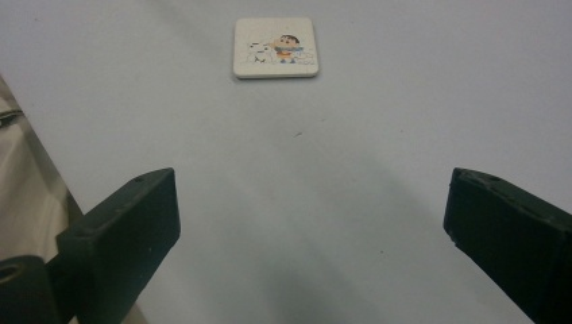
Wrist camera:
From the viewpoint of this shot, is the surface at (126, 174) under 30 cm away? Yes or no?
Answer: yes
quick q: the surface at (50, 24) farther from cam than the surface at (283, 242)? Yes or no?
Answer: yes
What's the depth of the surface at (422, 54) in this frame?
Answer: 21.3 cm
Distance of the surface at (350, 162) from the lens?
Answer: 17.2 cm
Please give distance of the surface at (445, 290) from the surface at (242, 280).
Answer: 9.9 cm
